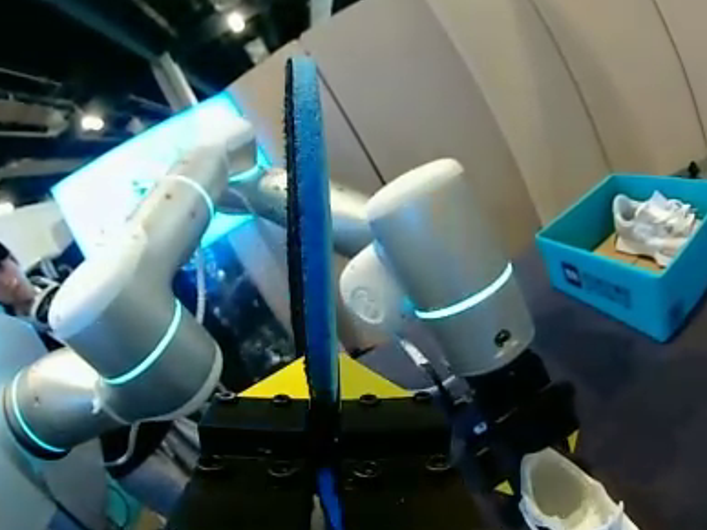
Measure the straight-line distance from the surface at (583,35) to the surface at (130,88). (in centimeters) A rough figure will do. 595 cm
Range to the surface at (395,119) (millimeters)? 1832 mm
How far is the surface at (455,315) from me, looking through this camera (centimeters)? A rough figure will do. 31 cm
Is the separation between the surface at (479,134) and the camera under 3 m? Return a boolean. True
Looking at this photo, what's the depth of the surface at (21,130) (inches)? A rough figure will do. 151 in
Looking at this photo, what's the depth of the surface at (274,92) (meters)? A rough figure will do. 1.84 m
